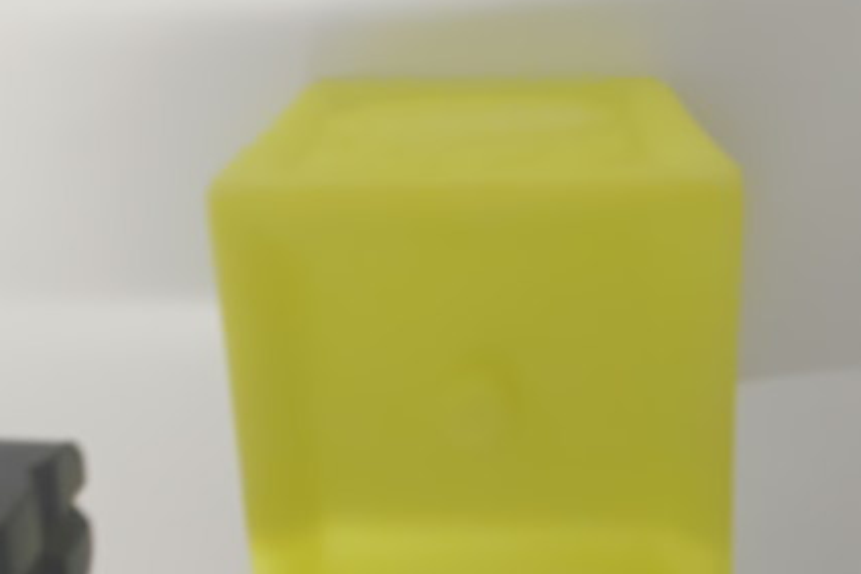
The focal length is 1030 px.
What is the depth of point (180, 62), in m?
0.15
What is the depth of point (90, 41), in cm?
15.2
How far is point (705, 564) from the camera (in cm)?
11.5
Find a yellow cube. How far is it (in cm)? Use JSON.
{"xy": [477, 277], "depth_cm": 10.6}
